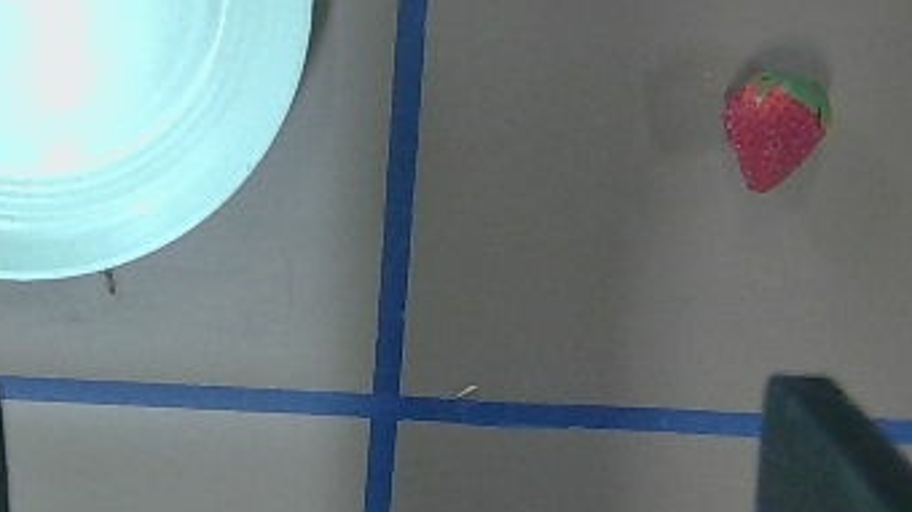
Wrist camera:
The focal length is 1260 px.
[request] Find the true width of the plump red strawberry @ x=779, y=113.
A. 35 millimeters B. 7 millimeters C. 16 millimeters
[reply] A
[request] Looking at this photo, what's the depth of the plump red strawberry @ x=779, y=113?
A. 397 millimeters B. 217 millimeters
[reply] A
